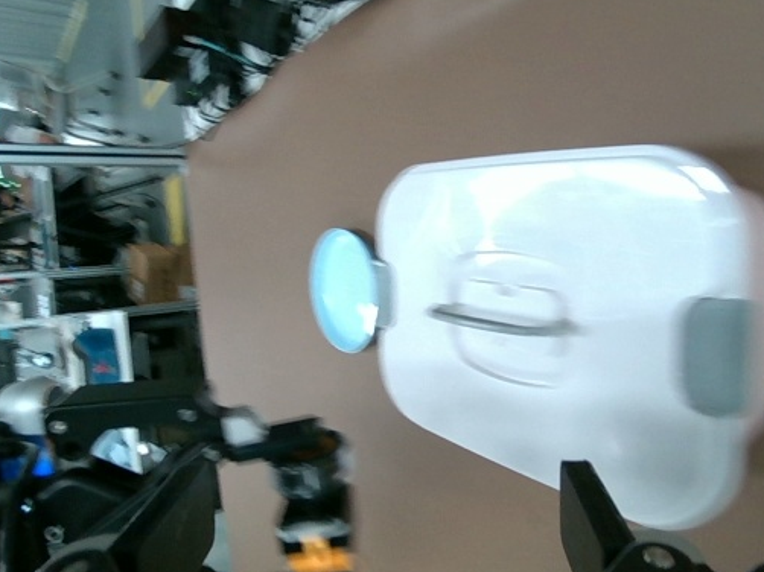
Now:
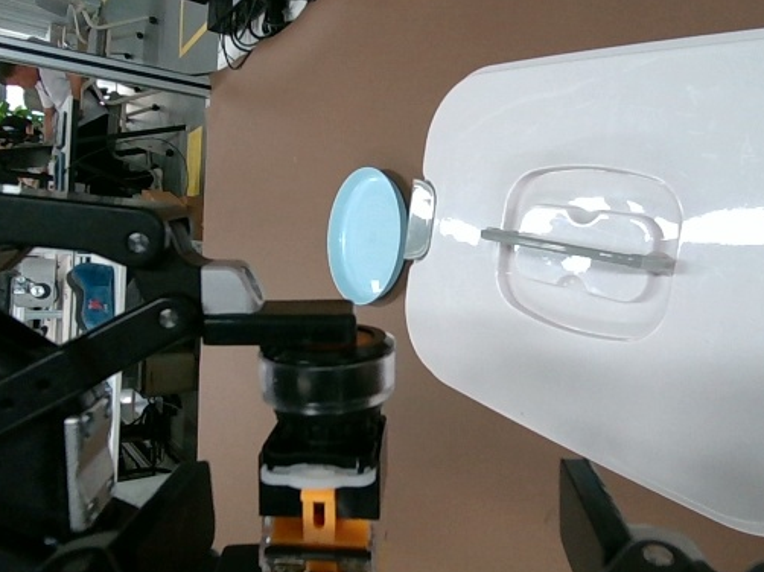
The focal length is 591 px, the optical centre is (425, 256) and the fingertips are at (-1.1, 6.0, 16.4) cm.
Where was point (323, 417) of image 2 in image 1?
[310, 494]
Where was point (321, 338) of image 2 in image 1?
[304, 449]
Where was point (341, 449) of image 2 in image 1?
[323, 510]
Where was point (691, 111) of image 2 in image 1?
[567, 211]
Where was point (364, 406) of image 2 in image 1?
[331, 483]
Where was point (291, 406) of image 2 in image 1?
[291, 491]
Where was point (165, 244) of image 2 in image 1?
[198, 411]
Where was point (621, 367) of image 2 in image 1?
[544, 406]
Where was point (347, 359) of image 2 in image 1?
[319, 458]
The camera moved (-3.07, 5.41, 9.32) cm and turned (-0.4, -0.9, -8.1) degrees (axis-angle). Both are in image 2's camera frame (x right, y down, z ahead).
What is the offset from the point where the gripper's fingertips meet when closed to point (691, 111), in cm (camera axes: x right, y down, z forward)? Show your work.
Same point in image 1: (567, 211)
Lens distortion: small
With the camera's turn undone = (567, 211) rotated by (0.4, 0.9, 8.1) degrees = (582, 228)
Parallax in y = 228 − 111 = 117 px
Pixels from centre = 228 − 256 = -28 px
Depth = (focal length × move down − pixels from centre × move ahead) / parallax = (591 × 5.41 − (-28) × 9.32) / 117 = (3197.31 − (-260.96)) / 117 = 3458.27 / 117 = 29.6 cm
Right of the camera ≈ 13.5 cm
Down from the camera ≈ -7.3 cm
From the fingertips = (right, down, depth) − fingertips = (13.5, -7.3, 29.6) − (-1.1, 6.0, 16.4) = (14.6, -13.3, 13.2) cm
Would the fingertips close on that exact spot? no
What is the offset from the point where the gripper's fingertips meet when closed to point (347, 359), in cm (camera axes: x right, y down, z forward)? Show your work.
Same point in image 1: (319, 458)
Lens distortion: small
With the camera's turn undone = (319, 458) rotated by (0.4, 0.9, 8.1) degrees = (302, 437)
Parallax in y = 437 − 359 = 78 px
Pixels from centre = 437 − 256 = 181 px
Depth = (focal length × move down − pixels from centre × move ahead) / parallax = (591 × 5.41 − 181 × 9.32) / 78 = (3197.31 − 1686.92) / 78 = 1510.39 / 78 = 19.4 cm
Right of the camera = (x − centre x) × depth / focal length = (347 − 425) × 19.4 / 591 = -2.6 cm
Down from the camera = (y − centre y) × depth / focal length = (359 − 256) × 19.4 / 591 = 3.4 cm
From the fingertips = (right, down, depth) − fingertips = (-2.6, 3.4, 19.4) − (-1.1, 6.0, 16.4) = (-1.5, -2.6, 3.0) cm
Would the fingertips close on that exact spot? no
